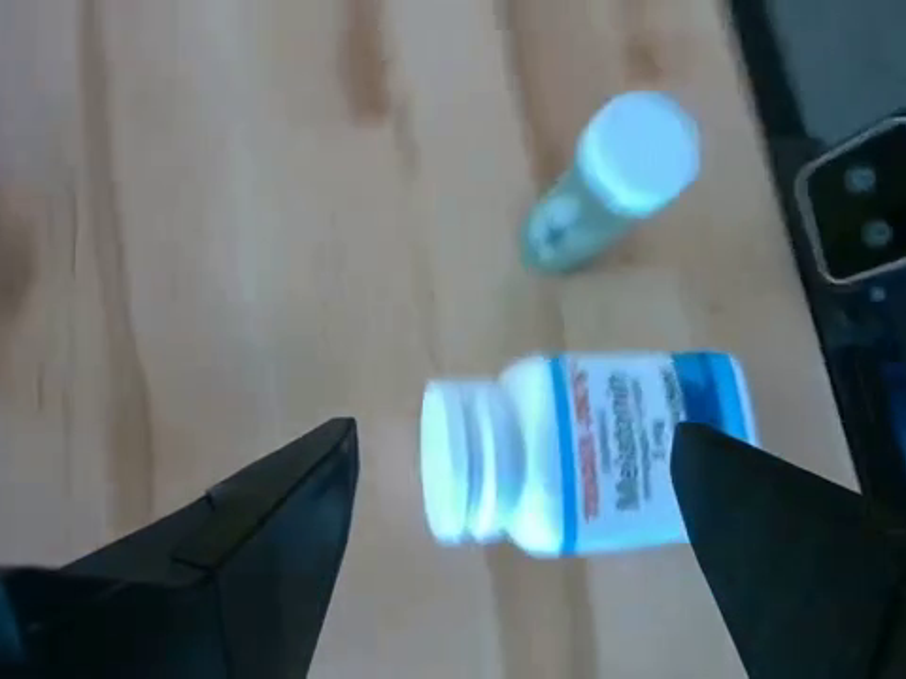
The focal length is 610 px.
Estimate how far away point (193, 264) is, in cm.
17.2
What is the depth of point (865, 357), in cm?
21.4
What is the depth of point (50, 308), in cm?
16.1
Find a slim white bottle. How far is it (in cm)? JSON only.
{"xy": [508, 496], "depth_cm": 13.8}
